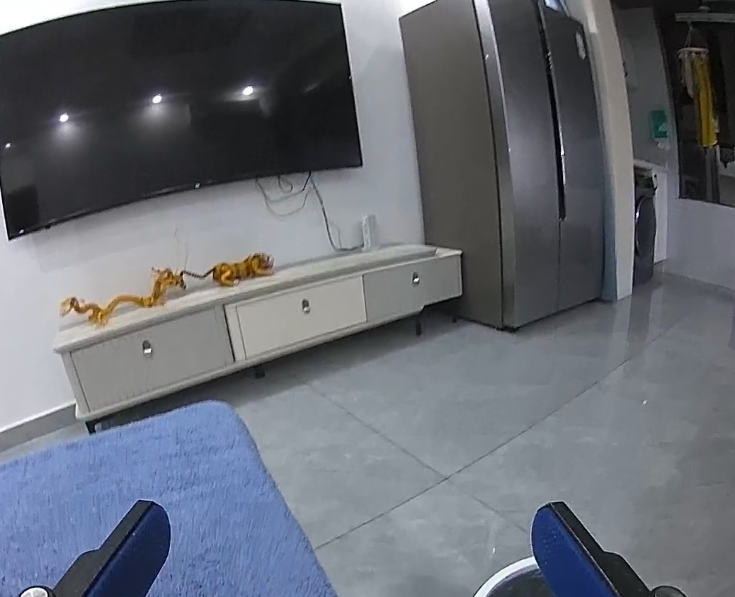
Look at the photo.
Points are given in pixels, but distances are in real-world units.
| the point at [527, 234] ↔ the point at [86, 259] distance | 189 centimetres |
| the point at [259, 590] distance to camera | 25 centimetres |
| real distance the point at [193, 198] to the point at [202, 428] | 141 centimetres |
